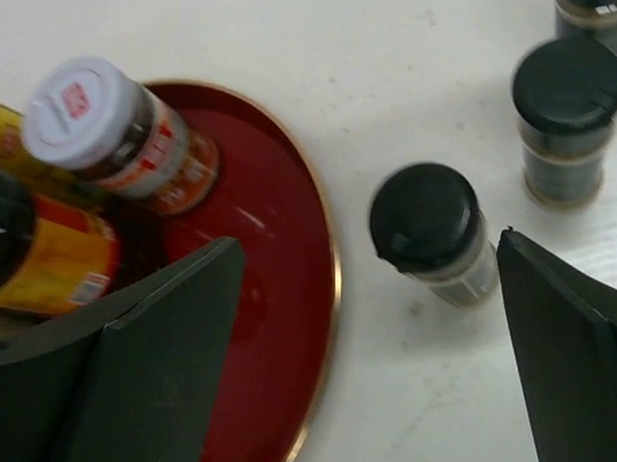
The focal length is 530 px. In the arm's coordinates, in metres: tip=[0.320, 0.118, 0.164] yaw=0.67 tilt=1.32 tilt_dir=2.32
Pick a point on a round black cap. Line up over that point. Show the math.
Round black cap: pixel (424, 214)
Where the gripper would land: (464, 325)
Gap right in the picture: about 0.007 m (measured parallel to the ground, though from here the point appears left of the landing spot)
Gap up in the picture: about 0.022 m
Picture right, in the arm's axes = (cos(yaw), sin(yaw)) = (cos(0.67), sin(0.67)) = (0.784, 0.621)
Picture up, in the arm's axes = (-sin(yaw), cos(yaw)) = (-0.621, 0.784)
Move = gap right * picture right + gap up * picture up = 0.007 * (0.784, 0.621) + 0.022 * (-0.621, 0.784) = (-0.008, 0.022) m
Target = tip + move = (0.320, 0.118) + (-0.008, 0.022) = (0.312, 0.140) m
Distance to move = sqrt((-0.008)^2 + 0.022^2) = 0.023 m
Lined up to begin with (within 0.02 m)? 0.023 >= 0.02, so no
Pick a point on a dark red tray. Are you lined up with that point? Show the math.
Dark red tray: pixel (266, 201)
Where the gripper would land: (464, 325)
Gap right in the picture: about -0.117 m
Gap up in the picture: about 0.081 m
Picture right, in the arm's axes = (cos(yaw), sin(yaw)) = (cos(0.67), sin(0.67)) = (0.784, 0.621)
Picture up, in the arm's axes = (-sin(yaw), cos(yaw)) = (-0.621, 0.784)
Move = gap right * picture right + gap up * picture up = -0.117 * (0.784, 0.621) + 0.081 * (-0.621, 0.784) = (-0.142, -0.009) m
Target = tip + move = (0.320, 0.118) + (-0.142, -0.009) = (0.178, 0.109) m
Distance to move = sqrt((-0.142)^2 + (-0.009)^2) = 0.142 m
Lined up (within 0.02 m)? 0.142 >= 0.02, so no
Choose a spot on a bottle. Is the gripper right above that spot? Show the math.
Bottle: pixel (95, 123)
Where the gripper would land: (464, 325)
Gap right in the picture: about -0.157 m
Gap up in the picture: about 0.091 m
Picture right, in the arm's axes = (cos(yaw), sin(yaw)) = (cos(0.67), sin(0.67)) = (0.784, 0.621)
Picture up, in the arm's axes = (-sin(yaw), cos(yaw)) = (-0.621, 0.784)
Move = gap right * picture right + gap up * picture up = -0.157 * (0.784, 0.621) + 0.091 * (-0.621, 0.784) = (-0.180, -0.026) m
Target = tip + move = (0.320, 0.118) + (-0.180, -0.026) = (0.140, 0.092) m
Distance to move = sqrt((-0.180)^2 + (-0.026)^2) = 0.182 m
Lined up (within 0.02 m)? 0.182 >= 0.02, so no
